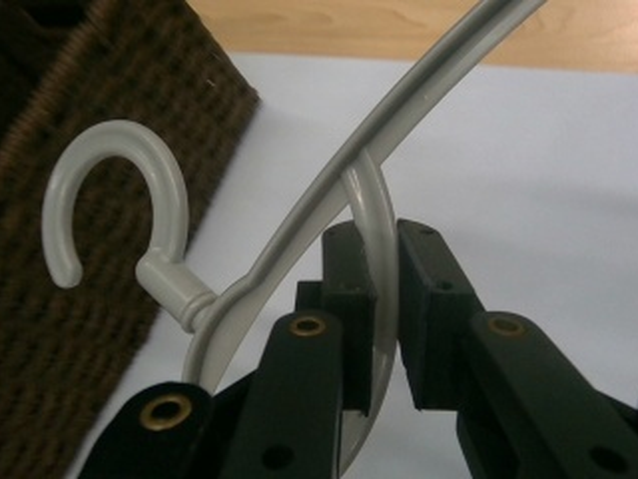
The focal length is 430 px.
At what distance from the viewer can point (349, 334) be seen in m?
0.079

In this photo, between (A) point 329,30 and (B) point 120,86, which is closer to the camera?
(B) point 120,86

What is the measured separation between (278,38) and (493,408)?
37.8 cm

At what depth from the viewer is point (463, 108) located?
259mm

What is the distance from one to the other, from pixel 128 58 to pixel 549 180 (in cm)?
23.2

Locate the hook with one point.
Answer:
(114,150)

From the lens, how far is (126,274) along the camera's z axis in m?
0.253

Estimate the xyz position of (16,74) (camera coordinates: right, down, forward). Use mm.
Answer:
(-279, -152, 409)

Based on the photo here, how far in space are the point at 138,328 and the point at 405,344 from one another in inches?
8.79

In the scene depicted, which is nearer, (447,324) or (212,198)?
(447,324)

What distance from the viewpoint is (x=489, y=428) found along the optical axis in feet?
0.212

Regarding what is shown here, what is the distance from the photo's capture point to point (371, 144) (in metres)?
0.095

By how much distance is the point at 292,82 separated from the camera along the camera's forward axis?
0.322m

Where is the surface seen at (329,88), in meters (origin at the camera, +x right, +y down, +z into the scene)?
(0.008, -0.106, 0.306)

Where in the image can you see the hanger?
(353, 158)

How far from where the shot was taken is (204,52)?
0.272 m

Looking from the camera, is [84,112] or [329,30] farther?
[329,30]

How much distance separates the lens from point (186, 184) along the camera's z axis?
27.7 centimetres

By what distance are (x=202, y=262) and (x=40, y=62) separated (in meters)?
0.268
